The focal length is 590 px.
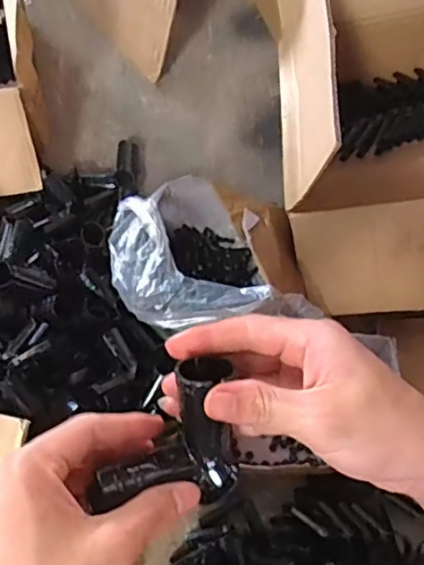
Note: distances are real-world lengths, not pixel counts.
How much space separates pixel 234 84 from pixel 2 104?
0.360m

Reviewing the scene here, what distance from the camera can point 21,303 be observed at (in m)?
0.715

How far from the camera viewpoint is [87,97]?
38.01 inches

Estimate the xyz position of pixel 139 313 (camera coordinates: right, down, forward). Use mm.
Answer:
(-82, 36, 685)

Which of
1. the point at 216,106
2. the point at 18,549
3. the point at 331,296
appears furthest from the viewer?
the point at 216,106

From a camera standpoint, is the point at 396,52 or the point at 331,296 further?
the point at 396,52

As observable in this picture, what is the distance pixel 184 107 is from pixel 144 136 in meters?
0.077

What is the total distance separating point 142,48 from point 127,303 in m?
0.471

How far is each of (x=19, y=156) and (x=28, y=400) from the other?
0.340 meters

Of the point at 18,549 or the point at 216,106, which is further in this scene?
the point at 216,106

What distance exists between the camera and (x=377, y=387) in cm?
28.8

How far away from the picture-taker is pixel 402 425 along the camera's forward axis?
28.4 centimetres

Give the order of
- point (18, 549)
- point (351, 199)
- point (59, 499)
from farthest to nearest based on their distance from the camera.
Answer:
point (351, 199), point (59, 499), point (18, 549)

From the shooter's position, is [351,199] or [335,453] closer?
[335,453]

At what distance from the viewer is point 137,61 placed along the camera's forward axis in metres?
0.979

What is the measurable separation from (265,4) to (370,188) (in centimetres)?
38.8

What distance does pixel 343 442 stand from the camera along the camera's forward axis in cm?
28.8

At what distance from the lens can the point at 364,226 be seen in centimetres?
67.1

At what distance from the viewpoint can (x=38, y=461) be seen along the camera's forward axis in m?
0.273

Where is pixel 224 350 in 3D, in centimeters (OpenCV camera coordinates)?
(0.7, 3.8, 33.0)

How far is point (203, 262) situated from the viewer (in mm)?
795

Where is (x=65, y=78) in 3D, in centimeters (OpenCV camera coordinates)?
(-23.2, -32.5, 96.7)

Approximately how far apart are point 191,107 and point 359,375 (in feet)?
2.353
